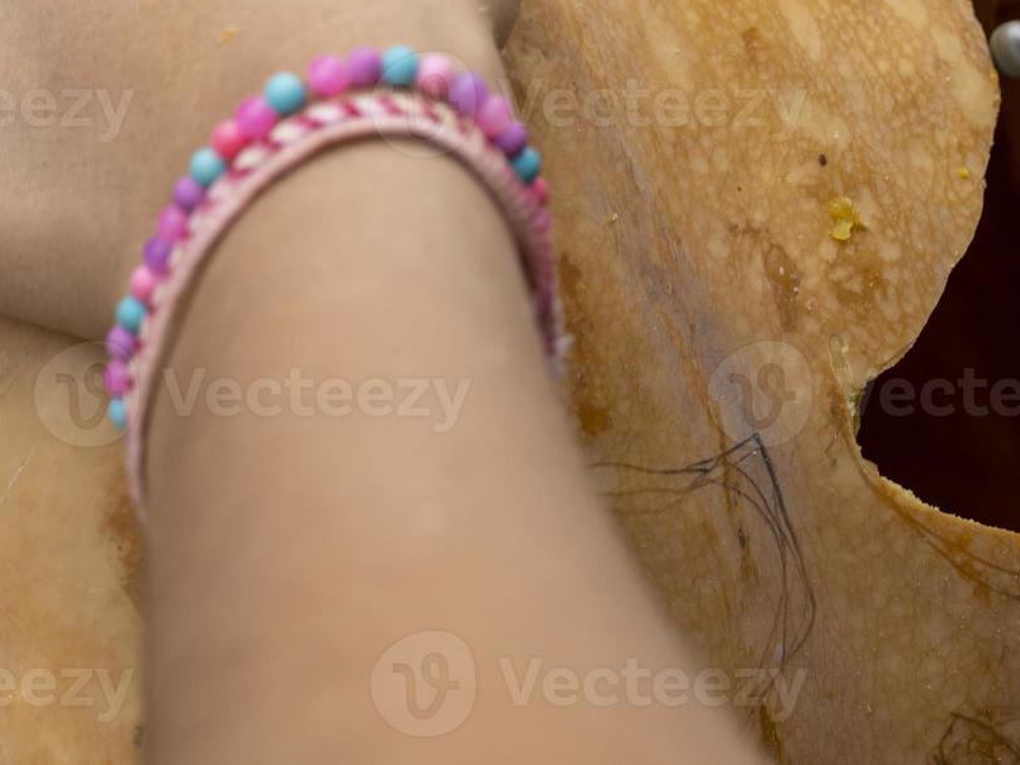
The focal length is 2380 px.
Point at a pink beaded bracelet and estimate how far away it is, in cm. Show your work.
Location: (295, 142)
Endpoints: (105, 340), (503, 98)
Apparent size = √((503 − 105)² + (340 − 98)²) = 466 px
Real size ≈ 6.0 cm
Depth = focal length × real size ÷ apparent size = 2380 × 6.0 ÷ 466 = 30.6 cm
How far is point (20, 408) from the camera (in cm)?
36.2
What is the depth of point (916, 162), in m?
0.40
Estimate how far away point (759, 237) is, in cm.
38.7
